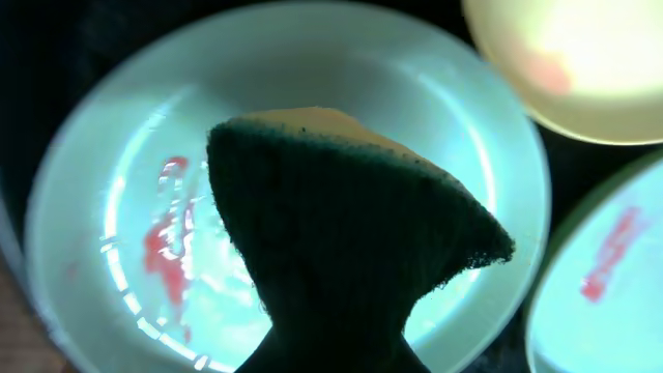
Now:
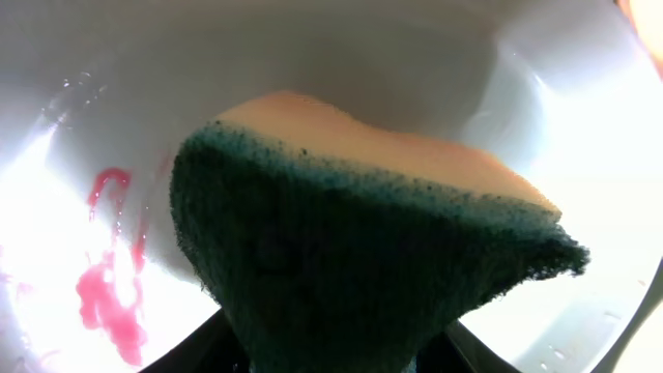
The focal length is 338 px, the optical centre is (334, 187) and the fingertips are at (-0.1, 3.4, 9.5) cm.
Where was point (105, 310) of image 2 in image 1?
[159, 259]
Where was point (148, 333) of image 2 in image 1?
[187, 280]
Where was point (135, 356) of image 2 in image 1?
[179, 299]
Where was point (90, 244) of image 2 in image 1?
[155, 211]
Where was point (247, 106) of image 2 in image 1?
[270, 111]
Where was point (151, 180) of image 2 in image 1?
[201, 165]
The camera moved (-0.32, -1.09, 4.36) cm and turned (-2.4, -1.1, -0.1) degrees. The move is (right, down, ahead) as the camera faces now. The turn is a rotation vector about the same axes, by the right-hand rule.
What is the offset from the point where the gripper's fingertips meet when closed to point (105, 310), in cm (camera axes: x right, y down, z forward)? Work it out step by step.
Match in image 1: (159, 259)
Lens distortion: small
Without the rotation = (159, 259) rotated by (2.4, 1.1, 0.1) degrees = (168, 243)
Parallax in y = 243 - 310 = -67 px
Pixels from centre = 243 - 187 = 56 px
Depth = (focal length * move down - pixels from centre * move ahead) / parallax = (338 * (-1.09) - 56 * 4.36) / (-67) = (-368.42 - 244.16) / (-67) = -612.58 / (-67) = 9.1 cm
Right of the camera = (x - centre x) * depth / focal length = (105 - 334) * 9.1 / 338 = -6.2 cm
Down from the camera = (y - centre y) * depth / focal length = (310 - 187) * 9.1 / 338 = 3.3 cm
From the fingertips = (right, down, depth) - fingertips = (-6.2, 3.3, 9.1) - (-0.1, 3.4, 9.5) = (-6.1, -0.1, -0.4) cm
Is that point where the fingertips would close? no
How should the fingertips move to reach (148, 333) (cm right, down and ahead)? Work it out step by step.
Match in image 1: (187, 280)
Lens distortion: small
Without the rotation = (187, 280) rotated by (2.4, 1.1, 0.1) degrees = (196, 264)
Parallax in y = 264 - 333 = -69 px
Pixels from centre = 264 - 187 = 77 px
Depth = (focal length * move down - pixels from centre * move ahead) / parallax = (338 * (-1.09) - 77 * 4.36) / (-69) = (-368.42 - 335.72) / (-69) = -704.14 / (-69) = 10.2 cm
Right of the camera = (x - centre x) * depth / focal length = (148 - 334) * 10.2 / 338 = -5.6 cm
Down from the camera = (y - centre y) * depth / focal length = (333 - 187) * 10.2 / 338 = 4.4 cm
From the fingertips = (right, down, depth) - fingertips = (-5.6, 4.4, 10.2) - (-0.1, 3.4, 9.5) = (-5.5, 1.0, 0.7) cm
Is that point where the fingertips would close? no
